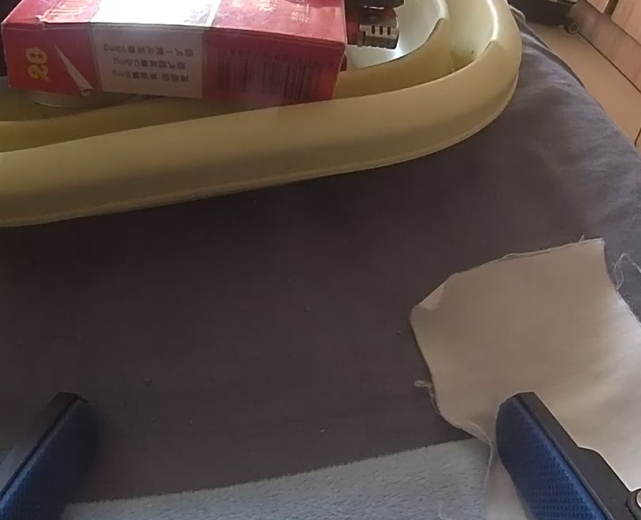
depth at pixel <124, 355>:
0.10 metres
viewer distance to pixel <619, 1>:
1.23 metres
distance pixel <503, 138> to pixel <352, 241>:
0.07 metres
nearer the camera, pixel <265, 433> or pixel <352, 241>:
Pixel <265, 433>
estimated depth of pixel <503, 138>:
0.16 metres
